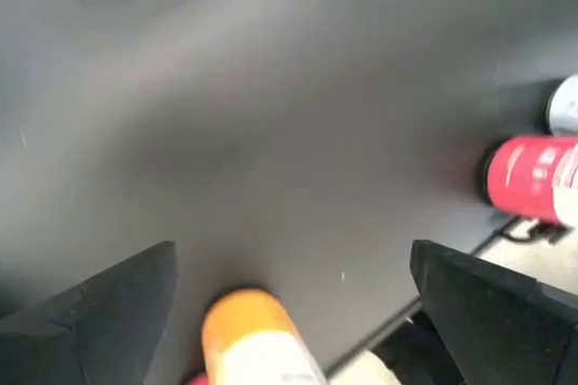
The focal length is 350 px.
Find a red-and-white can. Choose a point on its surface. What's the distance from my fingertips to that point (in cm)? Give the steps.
Where the fingertips would meet: at (294, 257), depth ≈ 11.0 cm
Red-and-white can: at (541, 178), depth ≈ 25.1 cm
Forward = object depth - fingertip depth = 25.1 - 11.0 = 14.1 cm
Right of the fingertips ≈ 19.4 cm
Down from the fingertips ≈ -3.3 cm
Straight-line distance = sqrt(forward^2 + right^2 + down^2) = sqrt(14.1^2 + 19.4^2 + (-3.3)^2) = 24.2 cm
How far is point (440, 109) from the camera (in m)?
0.275
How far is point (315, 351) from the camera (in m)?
0.307
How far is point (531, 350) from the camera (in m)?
0.066
